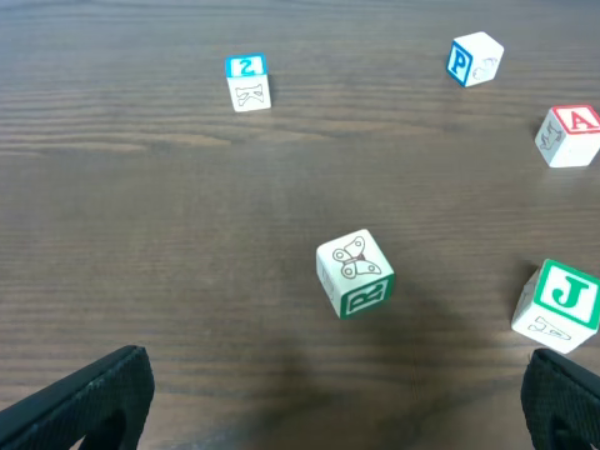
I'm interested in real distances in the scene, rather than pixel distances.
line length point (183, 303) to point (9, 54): 33.1cm
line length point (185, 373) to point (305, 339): 6.1cm
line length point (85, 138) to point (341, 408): 26.8cm
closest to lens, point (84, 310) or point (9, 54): point (84, 310)
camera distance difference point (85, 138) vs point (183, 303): 9.0cm
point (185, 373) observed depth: 20.4cm
